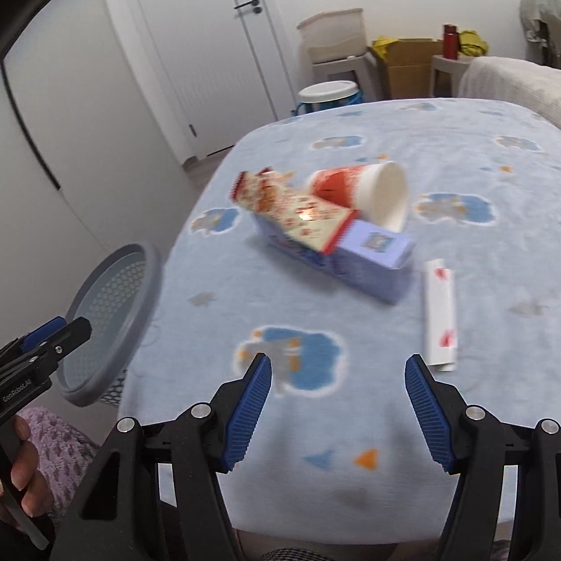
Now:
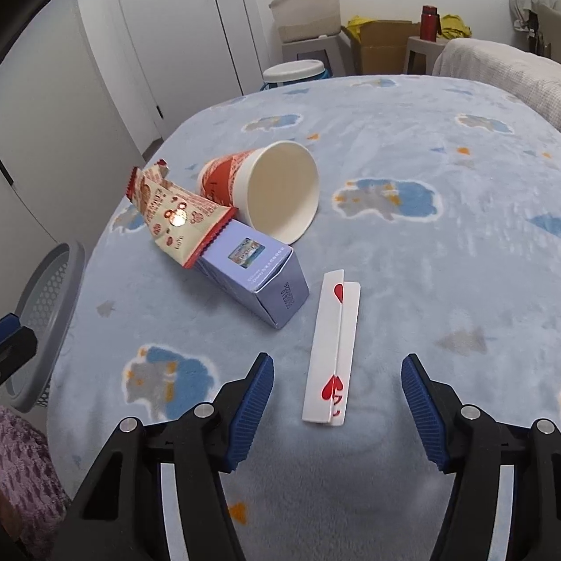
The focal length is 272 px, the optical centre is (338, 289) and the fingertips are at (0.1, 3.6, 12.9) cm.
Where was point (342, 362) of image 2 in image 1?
[450, 322]
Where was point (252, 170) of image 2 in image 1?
[374, 180]
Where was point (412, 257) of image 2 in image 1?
[484, 251]
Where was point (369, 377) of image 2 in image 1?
[467, 335]
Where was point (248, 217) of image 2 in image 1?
[373, 216]
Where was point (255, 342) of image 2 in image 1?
[374, 315]
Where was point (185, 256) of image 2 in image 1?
[322, 244]
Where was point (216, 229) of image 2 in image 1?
[344, 225]
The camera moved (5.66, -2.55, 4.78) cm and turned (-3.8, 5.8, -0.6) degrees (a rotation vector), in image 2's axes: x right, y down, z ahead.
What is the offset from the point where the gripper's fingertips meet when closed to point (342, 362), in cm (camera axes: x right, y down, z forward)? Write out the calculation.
Match in image 1: (450, 322)
Lens distortion: too large to triangulate
Depth ≈ 13.6 cm
Right of the camera = (x − centre x) × depth ÷ focal length = (342 − 338) × 13.6 ÷ 272 = 0.2 cm
Down from the camera = (y − centre y) × depth ÷ focal length = (362 − 289) × 13.6 ÷ 272 = 3.6 cm
Offset = (right, down, depth) − fingertips = (0.2, 3.6, 13.6) − (0.1, 3.6, 12.9) = (0.1, 0.0, 0.7) cm
Between the fingers? maybe
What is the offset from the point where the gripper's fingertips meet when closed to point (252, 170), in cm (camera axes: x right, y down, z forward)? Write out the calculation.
Match in image 1: (374, 180)
Lens distortion: too large to triangulate
Depth ≈ 14.0 cm
Right of the camera ≈ -5.0 cm
Down from the camera ≈ -6.9 cm
Offset = (right, down, depth) − fingertips = (-5.0, -6.9, 14.0) − (0.1, 3.6, 12.9) = (-5.1, -10.5, 1.1) cm
Between the fingers? no
